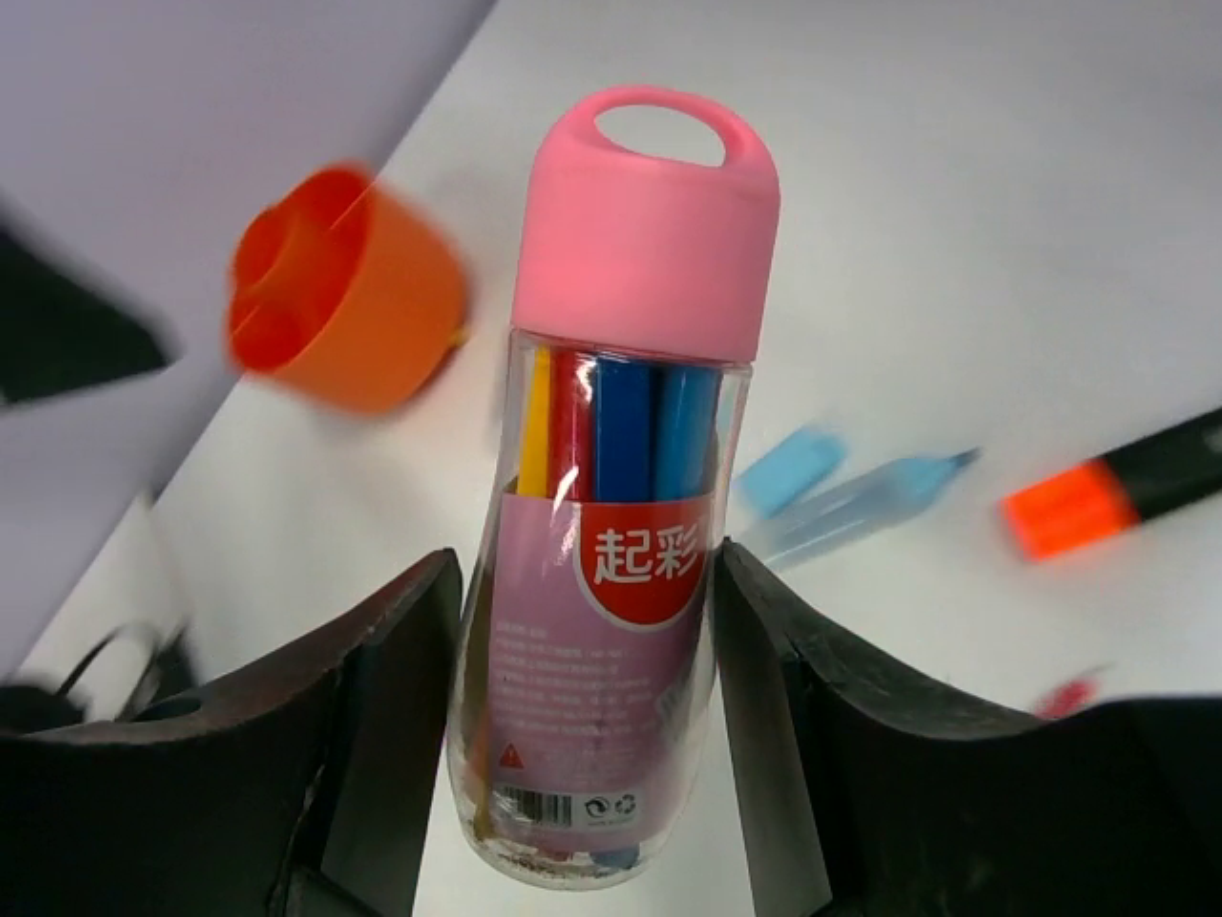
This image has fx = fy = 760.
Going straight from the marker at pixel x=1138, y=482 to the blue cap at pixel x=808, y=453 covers 12 centimetres.
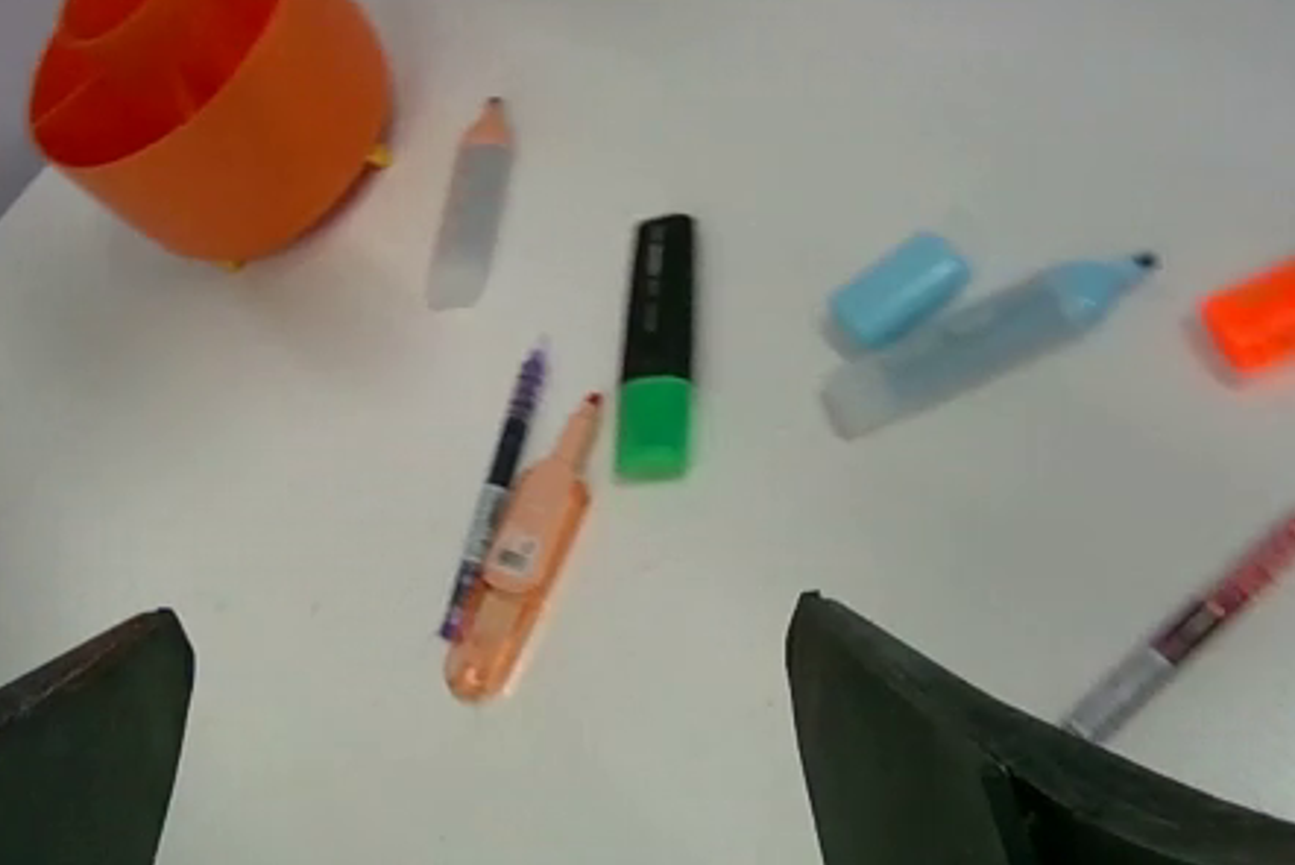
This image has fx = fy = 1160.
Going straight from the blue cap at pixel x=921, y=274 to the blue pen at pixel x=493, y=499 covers 16 centimetres.
